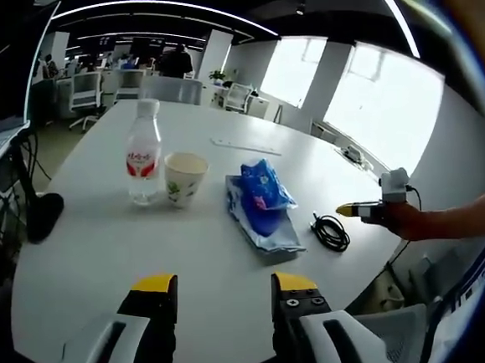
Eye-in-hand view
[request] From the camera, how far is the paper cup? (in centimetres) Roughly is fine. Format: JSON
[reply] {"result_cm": 26}
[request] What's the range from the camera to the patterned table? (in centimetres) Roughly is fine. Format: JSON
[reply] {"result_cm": null}
